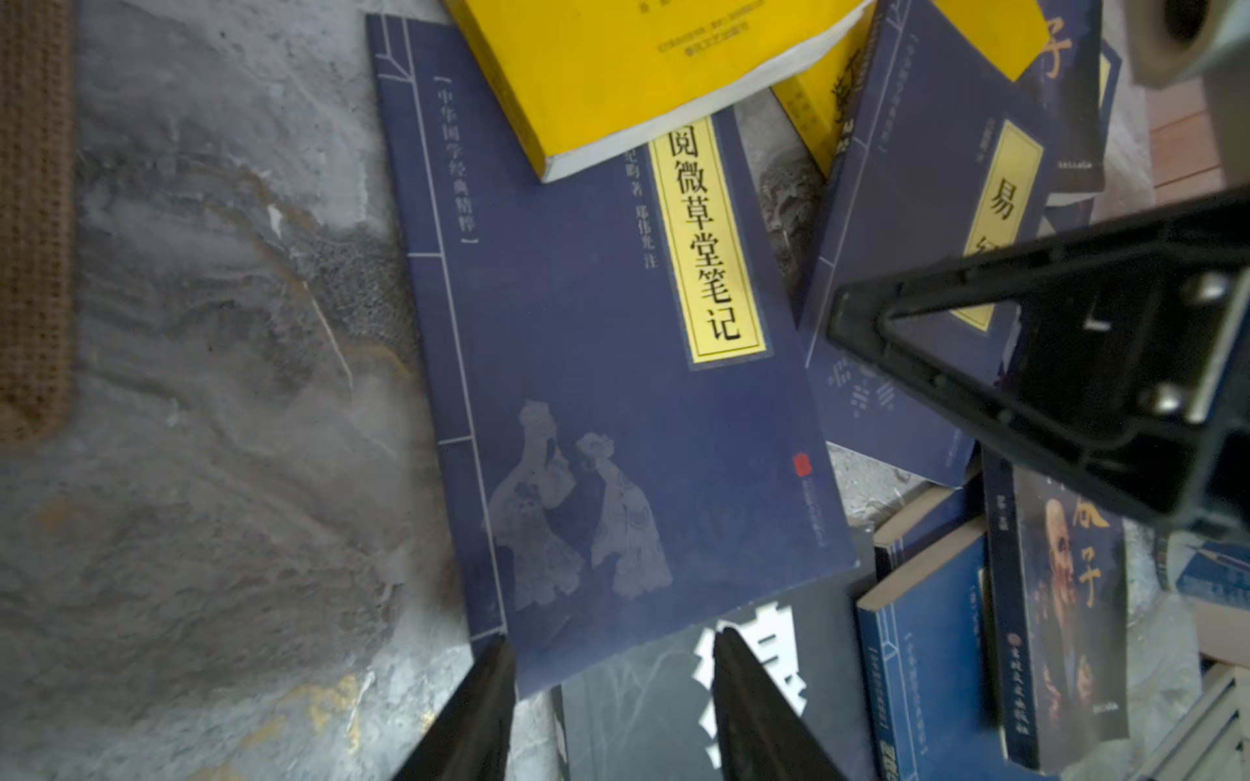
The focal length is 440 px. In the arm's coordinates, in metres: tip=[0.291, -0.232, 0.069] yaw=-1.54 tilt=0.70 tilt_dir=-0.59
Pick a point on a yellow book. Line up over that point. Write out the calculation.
Yellow book: at (601, 71)
Spot straight below the gripper: (559, 594)
Error right in the image ≈ 0.011 m
Error up in the image ≈ 0.151 m
Image right, in the arm's axes = (cos(yaw), sin(yaw)) = (cos(-1.54), sin(-1.54)) = (0.031, -1.000)
Image up, in the arm's axes = (-sin(yaw), cos(yaw)) = (1.000, 0.031)
Move = error right × image right + error up × image up = 0.011 × (0.031, -1.000) + 0.151 × (1.000, 0.031) = (0.151, -0.006) m
New position = tip + move = (0.291, -0.232) + (0.151, -0.006) = (0.442, -0.238) m
Length of the move = √(0.151² + (-0.006)²) = 0.151 m
Already lined up (within 0.02 m)? 0.151 ≥ 0.02, so no
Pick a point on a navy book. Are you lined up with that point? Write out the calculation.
Navy book: at (644, 502)
Spot straight below the gripper: (559, 594)
Error right in the image ≈ 0.029 m
Error up in the image ≈ 0.023 m
Image right, in the arm's axes = (cos(yaw), sin(yaw)) = (cos(-1.54), sin(-1.54)) = (0.031, -1.000)
Image up, in the arm's axes = (-sin(yaw), cos(yaw)) = (1.000, 0.031)
Move = error right × image right + error up × image up = 0.029 × (0.031, -1.000) + 0.023 × (1.000, 0.031) = (0.024, -0.028) m
New position = tip + move = (0.291, -0.232) + (0.024, -0.028) = (0.315, -0.260) m
Length of the move = √(0.024² + (-0.028)²) = 0.037 m
Lined up (within 0.02 m)? 0.037 ≥ 0.02, so no
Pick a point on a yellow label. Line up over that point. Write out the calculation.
Yellow label: at (709, 264)
Spot straight below the gripper: (559, 594)
Error right in the image ≈ 0.058 m
Error up in the image ≈ 0.102 m
Image right, in the arm's axes = (cos(yaw), sin(yaw)) = (cos(-1.54), sin(-1.54)) = (0.031, -1.000)
Image up, in the arm's axes = (-sin(yaw), cos(yaw)) = (1.000, 0.031)
Move = error right × image right + error up × image up = 0.058 × (0.031, -1.000) + 0.102 × (1.000, 0.031) = (0.104, -0.055) m
New position = tip + move = (0.291, -0.232) + (0.104, -0.055) = (0.395, -0.287) m
Length of the move = √(0.104² + (-0.055)²) = 0.118 m
Already lined up (within 0.02 m)? 0.118 ≥ 0.02, so no
